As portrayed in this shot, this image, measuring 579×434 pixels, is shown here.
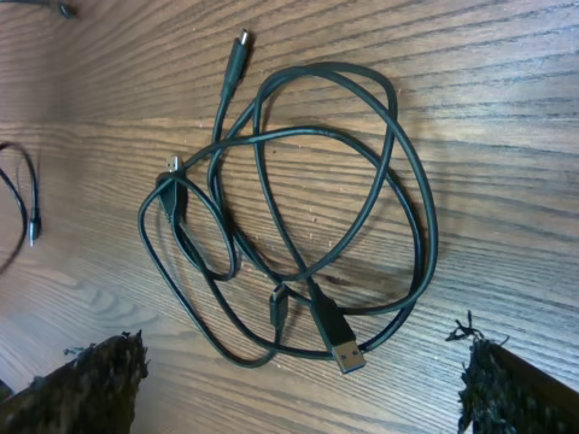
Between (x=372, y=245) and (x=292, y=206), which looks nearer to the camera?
(x=372, y=245)

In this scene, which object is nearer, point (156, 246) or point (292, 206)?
point (292, 206)

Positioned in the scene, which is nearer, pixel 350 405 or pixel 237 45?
pixel 237 45

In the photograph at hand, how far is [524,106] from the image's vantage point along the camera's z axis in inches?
5.81

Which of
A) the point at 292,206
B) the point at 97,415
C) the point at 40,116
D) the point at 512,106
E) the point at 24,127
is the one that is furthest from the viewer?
the point at 24,127

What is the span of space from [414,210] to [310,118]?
2.87 inches

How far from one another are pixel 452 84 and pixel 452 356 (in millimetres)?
128

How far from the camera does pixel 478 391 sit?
0.287 ft

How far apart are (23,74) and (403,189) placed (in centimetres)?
39.5

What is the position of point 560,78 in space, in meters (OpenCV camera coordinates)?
(0.100, -0.051, 0.139)

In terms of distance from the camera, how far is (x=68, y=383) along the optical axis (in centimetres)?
6.9

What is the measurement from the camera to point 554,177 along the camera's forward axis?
14.7 centimetres

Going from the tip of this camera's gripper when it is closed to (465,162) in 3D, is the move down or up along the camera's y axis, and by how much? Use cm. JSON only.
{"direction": "up", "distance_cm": 5.8}

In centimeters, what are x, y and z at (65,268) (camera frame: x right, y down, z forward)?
(-24.0, 5.5, 43.1)

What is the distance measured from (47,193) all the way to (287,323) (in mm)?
313

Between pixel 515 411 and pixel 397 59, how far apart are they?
0.15 meters

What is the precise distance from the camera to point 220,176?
0.26m

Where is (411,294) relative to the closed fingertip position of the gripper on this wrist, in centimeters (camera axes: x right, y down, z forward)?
(5.2, 0.1, 8.2)

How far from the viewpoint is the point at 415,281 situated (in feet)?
0.61

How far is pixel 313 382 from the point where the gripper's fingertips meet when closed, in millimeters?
171

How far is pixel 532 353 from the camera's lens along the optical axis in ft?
0.55

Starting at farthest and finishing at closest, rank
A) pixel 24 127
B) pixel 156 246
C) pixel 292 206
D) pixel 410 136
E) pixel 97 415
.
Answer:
pixel 24 127, pixel 156 246, pixel 292 206, pixel 410 136, pixel 97 415

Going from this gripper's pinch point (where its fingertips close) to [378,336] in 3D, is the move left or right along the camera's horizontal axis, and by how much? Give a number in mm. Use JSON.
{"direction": "right", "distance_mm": 39}

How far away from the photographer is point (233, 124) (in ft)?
0.79

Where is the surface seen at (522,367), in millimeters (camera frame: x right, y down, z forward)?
(46, 30, 74)

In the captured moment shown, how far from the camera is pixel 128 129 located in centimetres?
30.6

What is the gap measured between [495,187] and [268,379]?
0.649 feet
